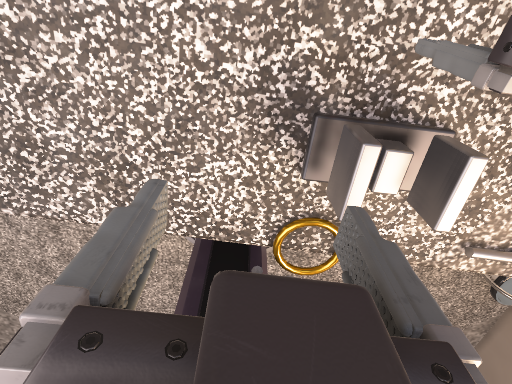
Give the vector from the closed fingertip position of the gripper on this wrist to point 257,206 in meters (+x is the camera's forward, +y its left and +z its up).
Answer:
(0.221, -0.002, -0.007)

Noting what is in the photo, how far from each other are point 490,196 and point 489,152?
65 millimetres

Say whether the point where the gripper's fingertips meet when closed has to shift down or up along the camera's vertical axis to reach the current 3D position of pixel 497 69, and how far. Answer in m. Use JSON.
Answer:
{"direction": "up", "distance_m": 0.081}

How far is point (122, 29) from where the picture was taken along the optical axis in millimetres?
281

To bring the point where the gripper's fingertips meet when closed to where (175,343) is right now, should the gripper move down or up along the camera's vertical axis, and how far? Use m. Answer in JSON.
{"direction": "down", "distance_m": 0.021}

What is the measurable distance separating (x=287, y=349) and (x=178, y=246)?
56.47 inches

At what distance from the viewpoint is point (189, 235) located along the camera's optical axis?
0.403 m

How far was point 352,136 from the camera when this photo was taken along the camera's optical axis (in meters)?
0.260

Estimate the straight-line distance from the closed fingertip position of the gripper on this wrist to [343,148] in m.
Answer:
0.159

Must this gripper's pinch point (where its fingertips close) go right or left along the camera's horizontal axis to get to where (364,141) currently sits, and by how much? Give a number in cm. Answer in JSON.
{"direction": "right", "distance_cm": 9.0}

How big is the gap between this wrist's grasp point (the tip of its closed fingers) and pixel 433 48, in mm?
182

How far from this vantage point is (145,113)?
1.050 feet

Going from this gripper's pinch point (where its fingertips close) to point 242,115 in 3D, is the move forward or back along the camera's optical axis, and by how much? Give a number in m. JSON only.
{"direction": "forward", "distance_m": 0.164}

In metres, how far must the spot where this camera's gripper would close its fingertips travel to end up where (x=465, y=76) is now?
0.158

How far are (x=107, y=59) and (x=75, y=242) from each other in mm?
1366

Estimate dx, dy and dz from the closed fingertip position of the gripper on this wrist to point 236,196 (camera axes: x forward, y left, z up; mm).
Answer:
(214, 25, 7)

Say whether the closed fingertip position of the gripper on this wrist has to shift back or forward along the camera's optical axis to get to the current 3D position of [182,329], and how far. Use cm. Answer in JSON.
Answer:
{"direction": "back", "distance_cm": 9.2}

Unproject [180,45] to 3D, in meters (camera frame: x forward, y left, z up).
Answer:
(0.288, 0.076, 0.147)

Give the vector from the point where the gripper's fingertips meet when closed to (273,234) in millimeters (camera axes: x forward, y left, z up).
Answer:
(243, -25, -47)

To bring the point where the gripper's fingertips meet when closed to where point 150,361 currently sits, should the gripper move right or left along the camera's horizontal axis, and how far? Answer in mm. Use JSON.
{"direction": "left", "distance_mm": 21}
